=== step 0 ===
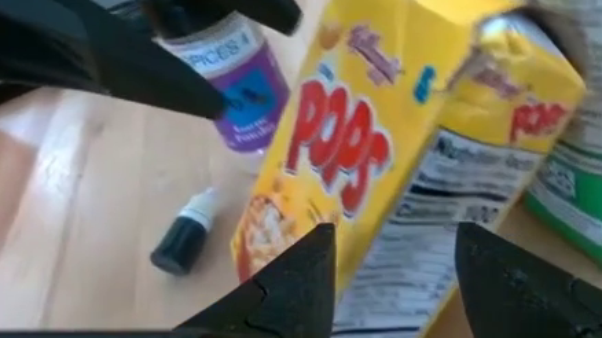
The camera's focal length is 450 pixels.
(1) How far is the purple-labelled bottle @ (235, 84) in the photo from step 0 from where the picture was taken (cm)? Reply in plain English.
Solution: The distance from the camera to the purple-labelled bottle @ (235, 84) in the photo from step 0 is 21.9 cm.
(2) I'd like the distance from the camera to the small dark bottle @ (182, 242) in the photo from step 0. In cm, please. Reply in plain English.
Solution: The small dark bottle @ (182, 242) in the photo from step 0 appears at a camera distance of 22.5 cm.
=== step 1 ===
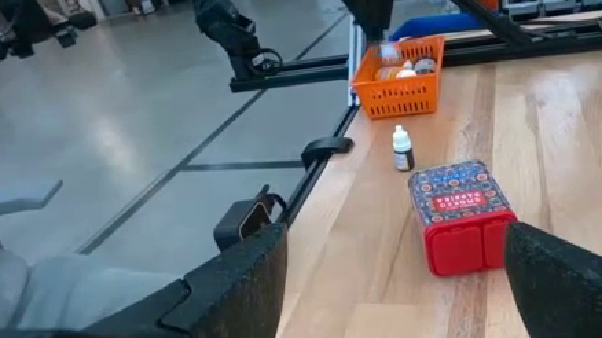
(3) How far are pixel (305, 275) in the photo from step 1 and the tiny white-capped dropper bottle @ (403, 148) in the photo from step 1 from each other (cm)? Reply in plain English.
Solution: The direct distance between pixel (305, 275) in the photo from step 1 and the tiny white-capped dropper bottle @ (403, 148) in the photo from step 1 works out to 16.6 cm.
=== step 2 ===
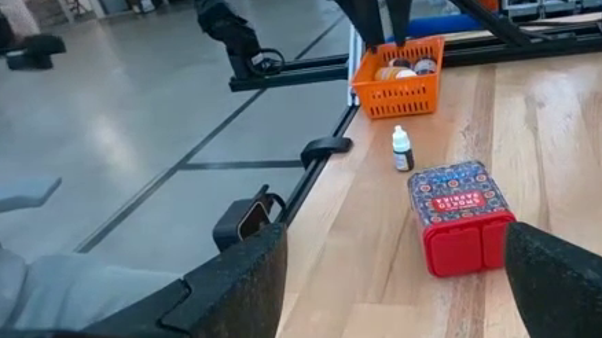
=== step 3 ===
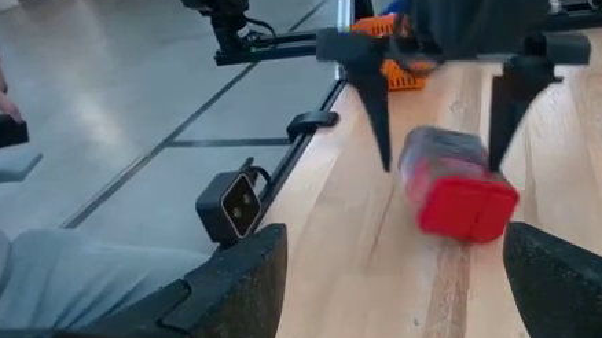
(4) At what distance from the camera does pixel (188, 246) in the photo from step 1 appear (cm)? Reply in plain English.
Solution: In camera coordinates, pixel (188, 246) in the photo from step 1 has a depth of 195.2 cm.
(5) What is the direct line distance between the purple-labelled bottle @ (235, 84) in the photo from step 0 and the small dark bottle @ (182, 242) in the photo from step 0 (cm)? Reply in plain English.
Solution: The segment joining the purple-labelled bottle @ (235, 84) in the photo from step 0 and the small dark bottle @ (182, 242) in the photo from step 0 has a length of 8.1 cm.
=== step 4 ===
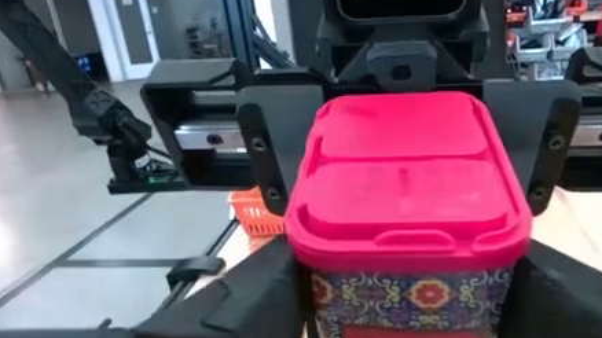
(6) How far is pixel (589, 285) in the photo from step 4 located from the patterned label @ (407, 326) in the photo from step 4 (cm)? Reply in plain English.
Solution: A straight line from pixel (589, 285) in the photo from step 4 to the patterned label @ (407, 326) in the photo from step 4 would be 3.7 cm long.
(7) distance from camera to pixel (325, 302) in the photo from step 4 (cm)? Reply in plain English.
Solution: From the lens, pixel (325, 302) in the photo from step 4 is about 9.1 cm away.
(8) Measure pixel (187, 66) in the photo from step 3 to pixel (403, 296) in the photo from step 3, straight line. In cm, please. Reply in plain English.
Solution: Pixel (187, 66) in the photo from step 3 and pixel (403, 296) in the photo from step 3 are 368.6 cm apart.
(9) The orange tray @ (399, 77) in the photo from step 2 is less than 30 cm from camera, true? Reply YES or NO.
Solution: NO.
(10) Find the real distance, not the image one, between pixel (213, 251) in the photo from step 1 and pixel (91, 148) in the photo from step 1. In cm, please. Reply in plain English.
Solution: Going straight from pixel (213, 251) in the photo from step 1 to pixel (91, 148) in the photo from step 1 covers 186.6 cm.
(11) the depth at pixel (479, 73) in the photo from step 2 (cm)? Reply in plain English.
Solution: Measured from the camera, pixel (479, 73) in the photo from step 2 is 61.5 cm away.
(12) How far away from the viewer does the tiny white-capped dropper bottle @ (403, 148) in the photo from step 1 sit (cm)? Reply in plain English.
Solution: The tiny white-capped dropper bottle @ (403, 148) in the photo from step 1 lies at roughly 44.6 cm from the camera.
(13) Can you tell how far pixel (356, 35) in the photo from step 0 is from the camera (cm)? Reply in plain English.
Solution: In camera coordinates, pixel (356, 35) in the photo from step 0 has a depth of 12.1 cm.
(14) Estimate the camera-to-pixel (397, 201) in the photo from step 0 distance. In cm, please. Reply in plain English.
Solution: The range from the camera to pixel (397, 201) in the photo from step 0 is 10.2 cm.
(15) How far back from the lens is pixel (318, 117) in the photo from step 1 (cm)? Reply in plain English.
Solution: Pixel (318, 117) in the photo from step 1 has a depth from the camera of 274.9 cm.
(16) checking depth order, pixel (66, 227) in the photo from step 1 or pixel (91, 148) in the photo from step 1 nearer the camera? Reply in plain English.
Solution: Comparing how far pixel (66, 227) in the photo from step 1 and pixel (91, 148) in the photo from step 1 are from the camera, the nearer is pixel (66, 227) in the photo from step 1.
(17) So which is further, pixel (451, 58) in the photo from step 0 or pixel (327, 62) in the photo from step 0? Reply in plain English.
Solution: Of pixel (451, 58) in the photo from step 0 and pixel (327, 62) in the photo from step 0, the one farther from the camera is pixel (327, 62) in the photo from step 0.
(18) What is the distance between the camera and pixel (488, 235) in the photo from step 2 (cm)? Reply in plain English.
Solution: The camera is separated from pixel (488, 235) in the photo from step 2 by 29.7 cm.
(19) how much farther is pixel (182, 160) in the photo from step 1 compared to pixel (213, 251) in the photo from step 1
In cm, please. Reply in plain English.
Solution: The difference in camera distance, pixel (182, 160) in the photo from step 1 minus pixel (213, 251) in the photo from step 1, is 85.0 cm.
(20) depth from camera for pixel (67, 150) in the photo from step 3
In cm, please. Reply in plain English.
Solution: In camera coordinates, pixel (67, 150) in the photo from step 3 has a depth of 290.4 cm.
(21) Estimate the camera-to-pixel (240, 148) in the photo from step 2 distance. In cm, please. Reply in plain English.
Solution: Relative to the camera, pixel (240, 148) in the photo from step 2 sits at a depth of 267.0 cm.
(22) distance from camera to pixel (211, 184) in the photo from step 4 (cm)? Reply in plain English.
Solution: The depth of pixel (211, 184) in the photo from step 4 is 19.2 cm.
